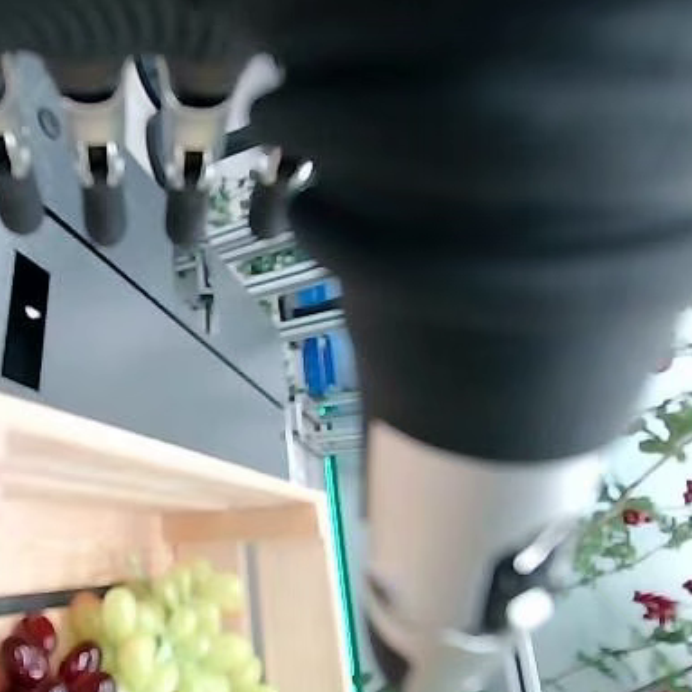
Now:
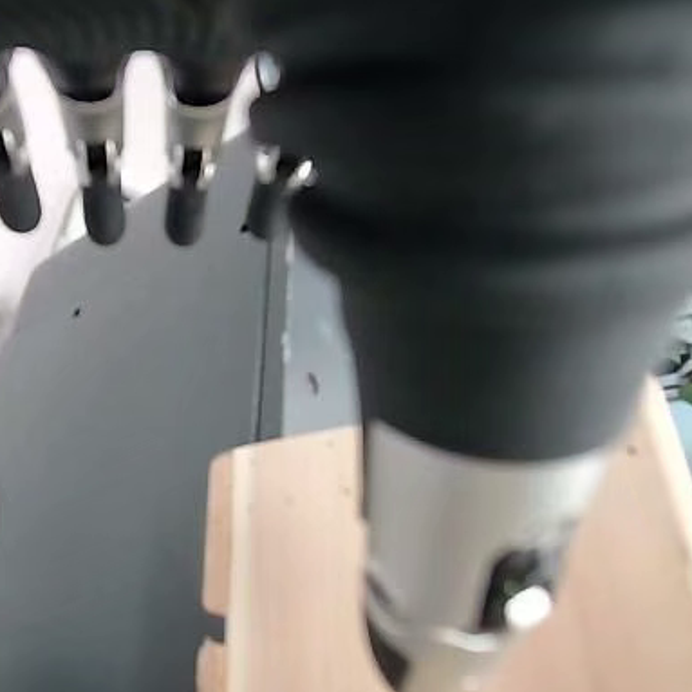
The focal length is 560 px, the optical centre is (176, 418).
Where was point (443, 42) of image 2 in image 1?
on the gripper
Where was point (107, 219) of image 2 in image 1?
on the gripper
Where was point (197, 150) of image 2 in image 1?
moved
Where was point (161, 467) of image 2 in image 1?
out of view
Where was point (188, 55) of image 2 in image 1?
on the gripper
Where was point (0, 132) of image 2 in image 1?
on the gripper
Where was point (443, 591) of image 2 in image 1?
on the gripper
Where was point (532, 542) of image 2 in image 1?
on the gripper
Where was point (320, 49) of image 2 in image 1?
on the gripper
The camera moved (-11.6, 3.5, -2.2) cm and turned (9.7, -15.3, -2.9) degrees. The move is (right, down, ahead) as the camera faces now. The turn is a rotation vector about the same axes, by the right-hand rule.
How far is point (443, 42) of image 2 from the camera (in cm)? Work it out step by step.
In image 1: it moves with the camera, so can't triangulate
Depth by eye ≈ 4.4 cm
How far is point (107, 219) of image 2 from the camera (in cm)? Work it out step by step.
In image 1: it moves with the camera, so can't triangulate
Depth by eye ≈ 17.2 cm
